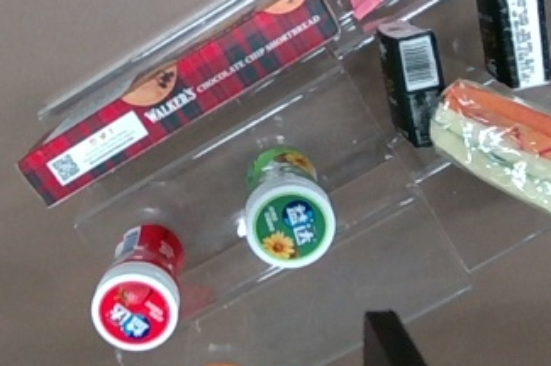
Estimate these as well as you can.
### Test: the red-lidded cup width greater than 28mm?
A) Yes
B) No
A

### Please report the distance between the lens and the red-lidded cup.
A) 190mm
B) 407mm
B

